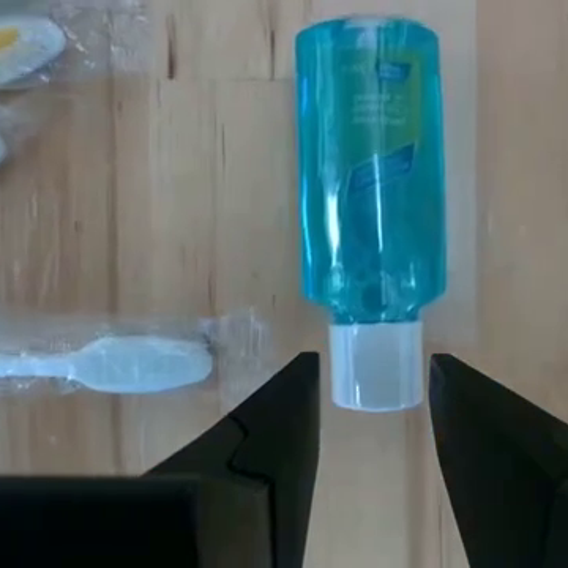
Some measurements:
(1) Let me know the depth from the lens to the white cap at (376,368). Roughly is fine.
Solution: approximately 118 mm
